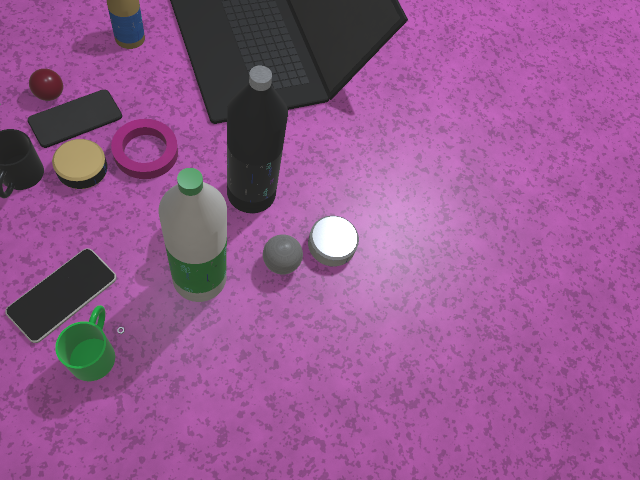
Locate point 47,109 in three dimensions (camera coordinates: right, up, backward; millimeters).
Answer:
(-492, 236, -1082)

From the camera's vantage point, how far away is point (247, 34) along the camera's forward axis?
122.0 centimetres

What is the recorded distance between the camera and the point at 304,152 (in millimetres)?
1130

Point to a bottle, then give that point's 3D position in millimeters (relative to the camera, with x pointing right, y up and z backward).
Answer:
(255, 142), at (-93, 141, -865)

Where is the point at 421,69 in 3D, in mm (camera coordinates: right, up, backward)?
(214, 360, -1263)

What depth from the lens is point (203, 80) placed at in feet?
3.788

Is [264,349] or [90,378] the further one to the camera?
[264,349]

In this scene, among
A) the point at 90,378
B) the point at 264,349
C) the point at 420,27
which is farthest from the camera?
the point at 420,27

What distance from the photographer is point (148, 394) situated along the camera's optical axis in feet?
2.952

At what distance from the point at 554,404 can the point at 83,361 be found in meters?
0.751

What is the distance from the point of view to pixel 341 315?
0.998 m

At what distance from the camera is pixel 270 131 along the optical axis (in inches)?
33.56

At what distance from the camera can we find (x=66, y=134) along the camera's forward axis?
1064 mm

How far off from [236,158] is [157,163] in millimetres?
202

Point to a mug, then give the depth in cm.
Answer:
(21, 170), 97.1 cm

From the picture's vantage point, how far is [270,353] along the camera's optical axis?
95.3 cm

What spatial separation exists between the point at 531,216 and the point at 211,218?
66.0 cm

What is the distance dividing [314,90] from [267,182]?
11.71 inches

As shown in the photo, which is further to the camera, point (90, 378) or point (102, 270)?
point (102, 270)
